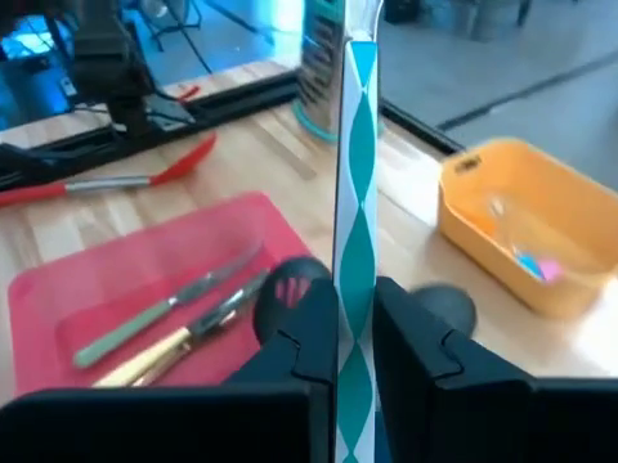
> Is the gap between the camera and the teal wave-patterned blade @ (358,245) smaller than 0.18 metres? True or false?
True
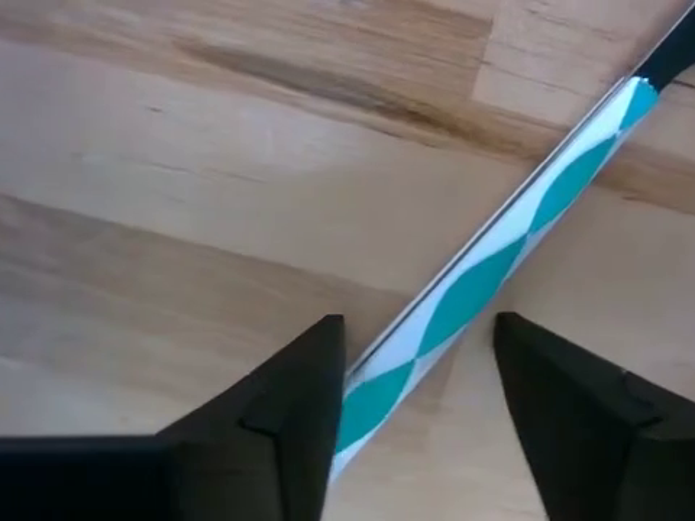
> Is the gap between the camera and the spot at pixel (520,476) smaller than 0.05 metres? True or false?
False
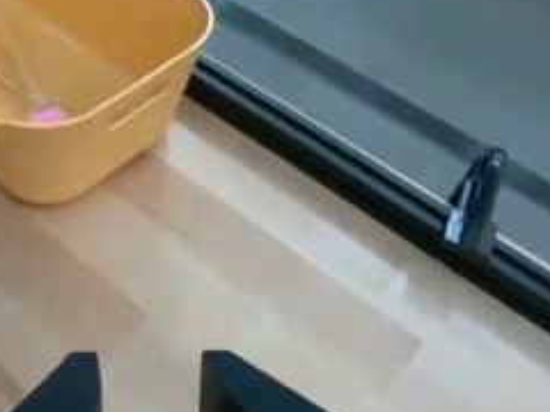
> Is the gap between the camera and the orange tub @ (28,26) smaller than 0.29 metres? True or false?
False
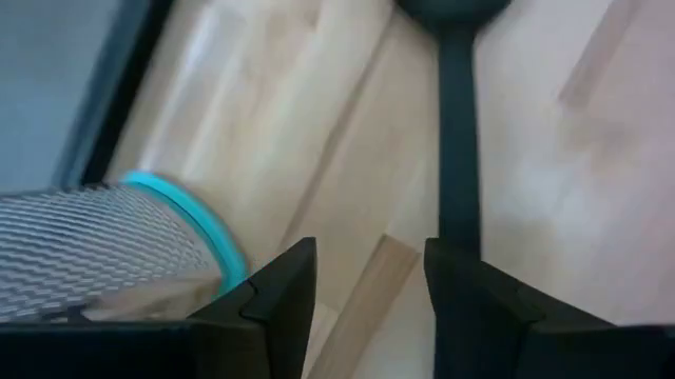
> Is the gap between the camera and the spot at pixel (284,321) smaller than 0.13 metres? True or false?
True
